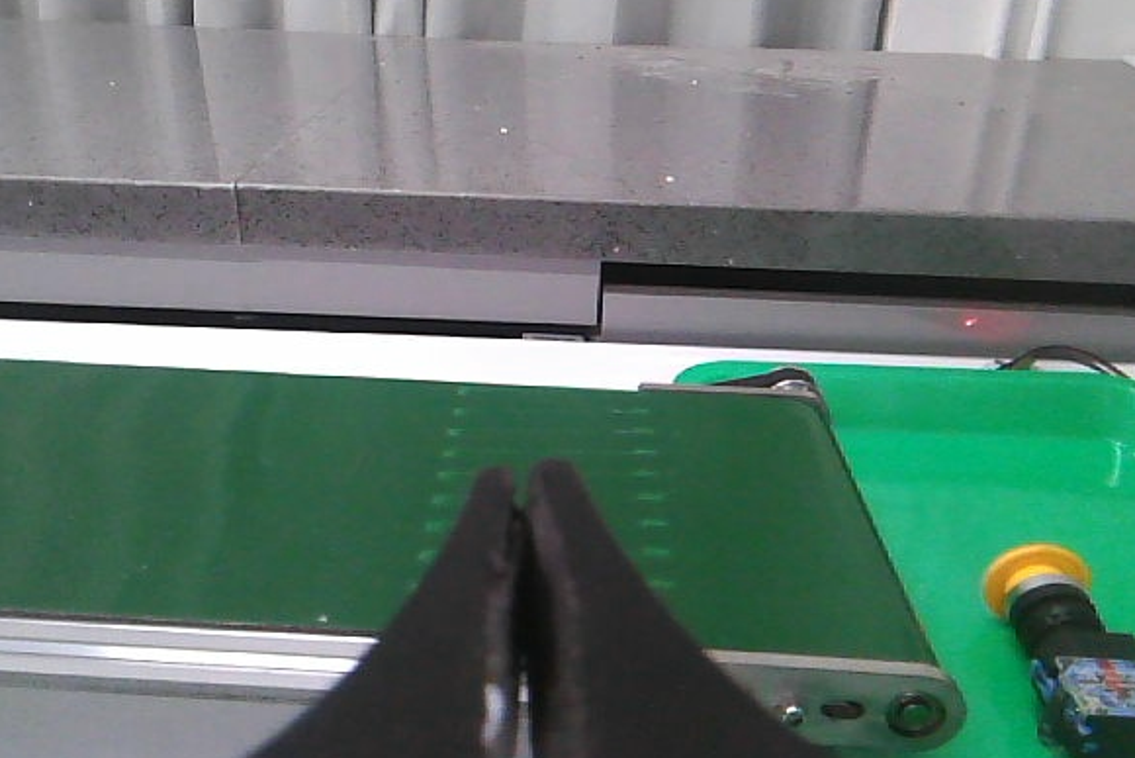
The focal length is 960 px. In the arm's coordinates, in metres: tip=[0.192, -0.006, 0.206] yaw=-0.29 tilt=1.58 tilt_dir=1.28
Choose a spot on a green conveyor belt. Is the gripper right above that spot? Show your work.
Green conveyor belt: pixel (296, 496)
Going straight down, the gripper lands: below the picture
Error right in the picture ~ -0.084 m
Error up in the picture ~ 0.191 m
Picture right, in the arm's axes = (cos(yaw), sin(yaw)) = (cos(-0.29), sin(-0.29)) = (0.958, -0.286)
Picture up, in the arm's axes = (-sin(yaw), cos(yaw)) = (0.286, 0.958)
Move = error right * picture right + error up * picture up = -0.084 * (0.958, -0.286) + 0.191 * (0.286, 0.958) = (-0.026, 0.207) m
Target = tip + move = (0.192, -0.006) + (-0.026, 0.207) = (0.166, 0.201) m
Distance to move = sqrt((-0.026)**2 + 0.207**2) = 0.209 m
Lined up (within 0.02 m)? 0.209 >= 0.02, so no
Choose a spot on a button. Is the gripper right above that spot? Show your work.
Button: pixel (1061, 621)
Going straight down, the gripper lands: below the picture
Error right in the picture ~ 0.186 m
Error up in the picture ~ 0.187 m
Picture right, in the arm's axes = (cos(yaw), sin(yaw)) = (cos(-0.29), sin(-0.29)) = (0.958, -0.286)
Picture up, in the arm's axes = (-sin(yaw), cos(yaw)) = (0.286, 0.958)
Move = error right * picture right + error up * picture up = 0.186 * (0.958, -0.286) + 0.187 * (0.286, 0.958) = (0.232, 0.126) m
Target = tip + move = (0.192, -0.006) + (0.232, 0.126) = (0.424, 0.120) m
Distance to move = sqrt(0.232**2 + 0.126**2) = 0.264 m
Lined up (within 0.02 m)? 0.264 >= 0.02, so no
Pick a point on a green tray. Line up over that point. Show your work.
Green tray: pixel (971, 476)
Going straight down, the gripper lands: below the picture
Error right in the picture ~ 0.215 m
Error up in the picture ~ 0.320 m
Picture right, in the arm's axes = (cos(yaw), sin(yaw)) = (cos(-0.29), sin(-0.29)) = (0.958, -0.286)
Picture up, in the arm's axes = (-sin(yaw), cos(yaw)) = (0.286, 0.958)
Move = error right * picture right + error up * picture up = 0.215 * (0.958, -0.286) + 0.320 * (0.286, 0.958) = (0.297, 0.245) m
Target = tip + move = (0.192, -0.006) + (0.297, 0.245) = (0.489, 0.239) m
Distance to move = sqrt(0.297**2 + 0.245**2) = 0.385 m
Lined up before the move (within 0.02 m)? 0.385 >= 0.02, so no
